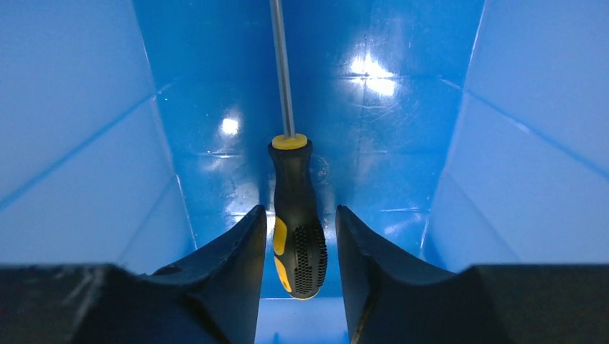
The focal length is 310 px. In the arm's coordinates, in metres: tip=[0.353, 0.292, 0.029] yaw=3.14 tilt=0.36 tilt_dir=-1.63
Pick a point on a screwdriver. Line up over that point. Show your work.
Screwdriver: pixel (299, 240)
Where the gripper would land: (302, 211)
Offset right in the image ≈ -0.001 m
Offset up in the image ≈ -0.007 m
Image right, in the arm's axes = (cos(yaw), sin(yaw)) = (cos(3.14), sin(3.14)) = (-1.000, 0.002)
Image up, in the arm's axes = (-sin(yaw), cos(yaw)) = (-0.002, -1.000)
Move = offset right × image right + offset up × image up = -0.001 × (-1.000, 0.002) + (-0.007) × (-0.002, -1.000) = (0.001, 0.007) m
New position = tip + move = (0.353, 0.292) + (0.001, 0.007) = (0.354, 0.299) m
Distance to move = √(0.001² + 0.007²) = 0.007 m
Lined up to begin with (within 0.02 m)? 0.007 < 0.02, so yes
